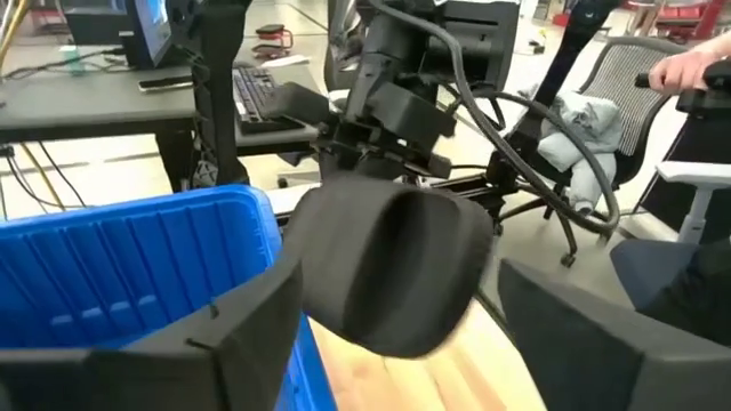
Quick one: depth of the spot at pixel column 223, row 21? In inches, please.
17.1 inches.
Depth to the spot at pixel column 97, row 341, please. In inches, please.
19.0 inches.
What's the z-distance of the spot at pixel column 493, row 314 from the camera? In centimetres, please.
56.9 centimetres.
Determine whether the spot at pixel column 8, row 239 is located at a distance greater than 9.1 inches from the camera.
Yes.
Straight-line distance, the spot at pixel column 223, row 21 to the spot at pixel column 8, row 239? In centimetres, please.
32.7 centimetres.
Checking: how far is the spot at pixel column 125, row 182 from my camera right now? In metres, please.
2.237 metres.
